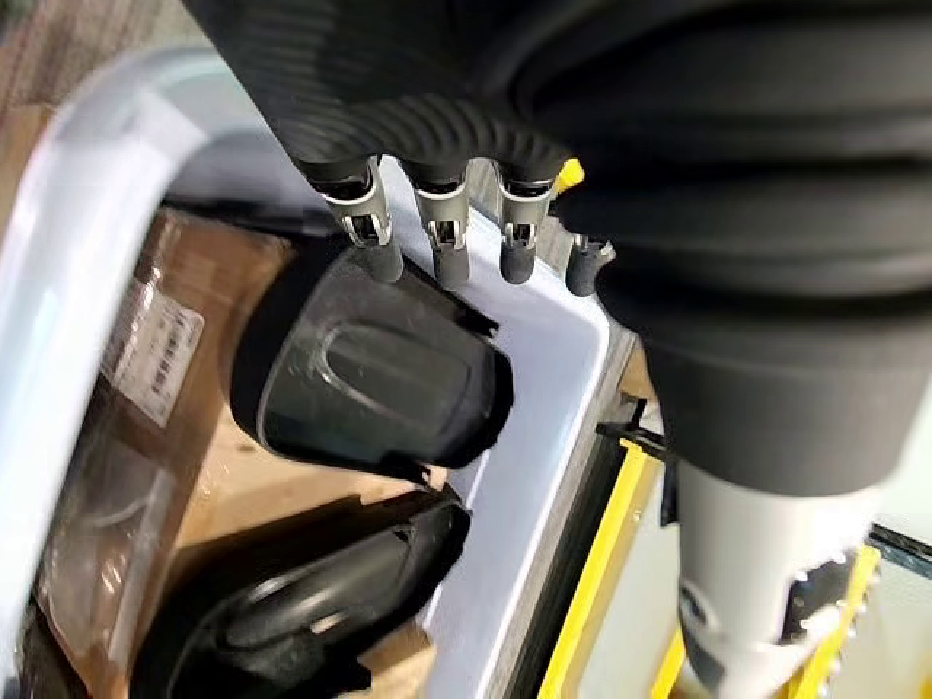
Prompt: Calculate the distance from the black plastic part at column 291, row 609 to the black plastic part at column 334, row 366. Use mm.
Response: 176

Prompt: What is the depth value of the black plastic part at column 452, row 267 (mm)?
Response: 175

